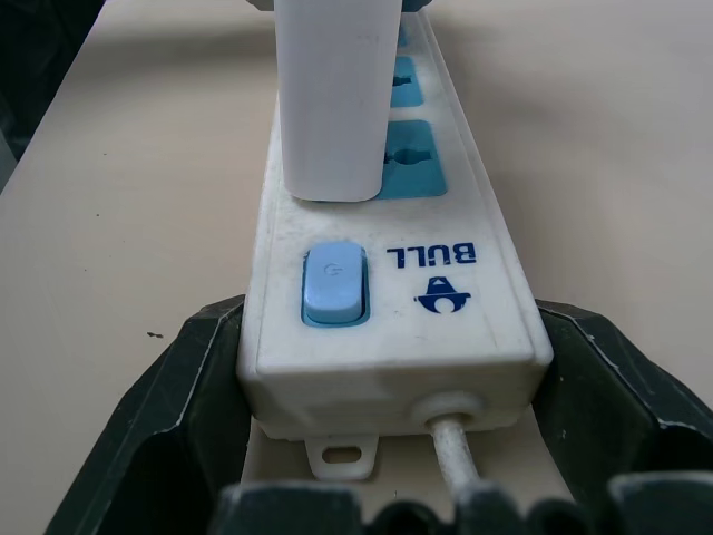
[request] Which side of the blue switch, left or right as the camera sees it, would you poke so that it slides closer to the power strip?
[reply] left
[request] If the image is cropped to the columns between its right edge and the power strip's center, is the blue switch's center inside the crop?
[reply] no
